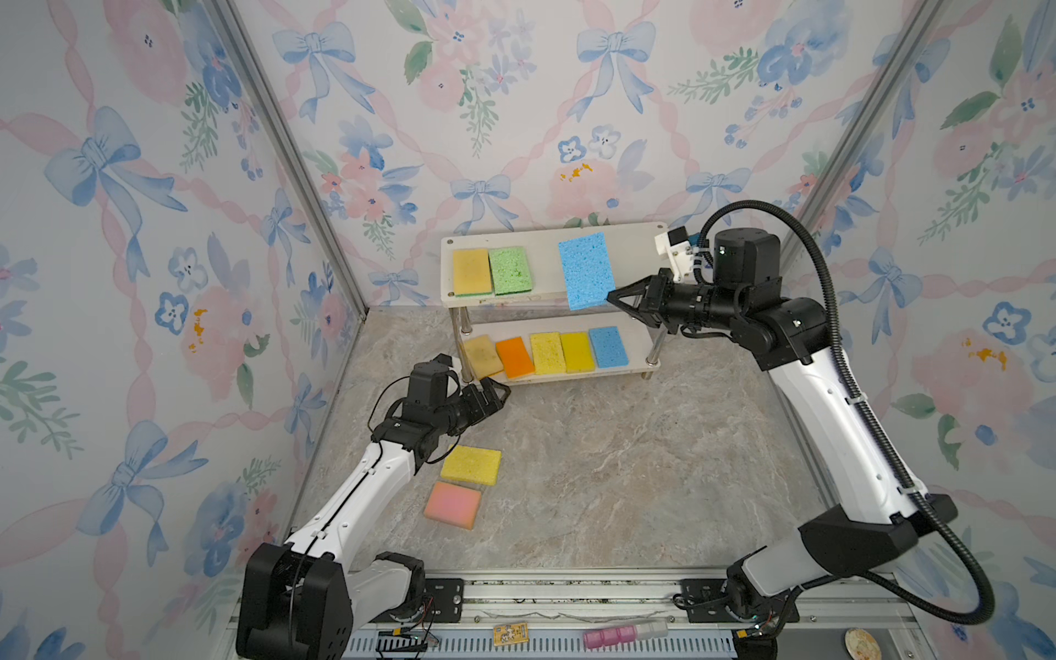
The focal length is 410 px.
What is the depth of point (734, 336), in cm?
49.5
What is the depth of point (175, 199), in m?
0.60
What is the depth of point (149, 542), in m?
0.57
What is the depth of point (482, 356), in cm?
101.5
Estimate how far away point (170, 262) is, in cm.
59.5
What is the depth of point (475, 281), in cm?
77.6
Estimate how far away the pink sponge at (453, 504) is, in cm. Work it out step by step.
Actual size ≈ 11.2 cm
Edges: (428, 498), (478, 511)
Apparent size = √((478 − 428)² + (511 − 498)²) = 52 px
Distance = focal length × actual size ÷ apparent size = 410 × 11.2 ÷ 52 = 88.3 cm
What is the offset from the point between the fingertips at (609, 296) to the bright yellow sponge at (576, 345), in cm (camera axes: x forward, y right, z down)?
40.5, -1.0, 7.0
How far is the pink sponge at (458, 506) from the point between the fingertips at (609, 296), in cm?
53.8
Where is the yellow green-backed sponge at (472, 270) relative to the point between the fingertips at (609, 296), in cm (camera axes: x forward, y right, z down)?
15.2, -23.6, -6.9
